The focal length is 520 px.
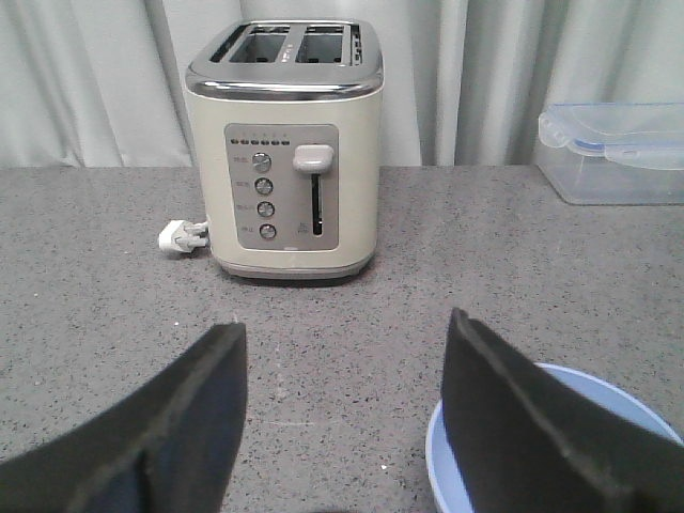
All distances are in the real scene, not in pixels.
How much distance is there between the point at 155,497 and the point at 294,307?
0.373m

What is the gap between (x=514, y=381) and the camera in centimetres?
8.7

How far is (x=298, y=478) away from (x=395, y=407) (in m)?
0.080

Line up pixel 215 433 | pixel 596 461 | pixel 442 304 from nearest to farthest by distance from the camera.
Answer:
1. pixel 596 461
2. pixel 215 433
3. pixel 442 304

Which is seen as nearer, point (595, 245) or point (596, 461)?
point (596, 461)

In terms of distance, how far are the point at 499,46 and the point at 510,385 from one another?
2.002 ft

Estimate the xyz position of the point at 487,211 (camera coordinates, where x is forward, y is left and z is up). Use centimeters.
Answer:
(57.6, -15.9, 2.4)

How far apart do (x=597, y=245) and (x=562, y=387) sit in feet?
1.590

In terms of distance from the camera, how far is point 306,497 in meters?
0.305

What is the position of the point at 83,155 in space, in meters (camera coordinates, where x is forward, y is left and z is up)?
(0.669, 0.328, 0.098)

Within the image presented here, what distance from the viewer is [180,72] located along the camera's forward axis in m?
0.613

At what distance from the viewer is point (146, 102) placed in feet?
2.066

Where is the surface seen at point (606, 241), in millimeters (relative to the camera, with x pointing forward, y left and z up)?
(527, -263, -8)

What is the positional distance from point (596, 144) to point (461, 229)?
16.3 cm

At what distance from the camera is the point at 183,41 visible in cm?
59.3

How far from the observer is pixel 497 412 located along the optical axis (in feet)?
0.295

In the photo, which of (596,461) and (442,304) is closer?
(596,461)

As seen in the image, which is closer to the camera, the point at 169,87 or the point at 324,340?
the point at 324,340

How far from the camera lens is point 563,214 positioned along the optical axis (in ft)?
1.872

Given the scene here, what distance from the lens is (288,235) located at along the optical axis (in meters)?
0.427

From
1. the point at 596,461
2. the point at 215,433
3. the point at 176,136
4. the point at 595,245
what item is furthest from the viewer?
the point at 176,136

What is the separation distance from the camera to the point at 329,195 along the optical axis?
0.408 meters

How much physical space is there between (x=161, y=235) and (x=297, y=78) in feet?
0.685
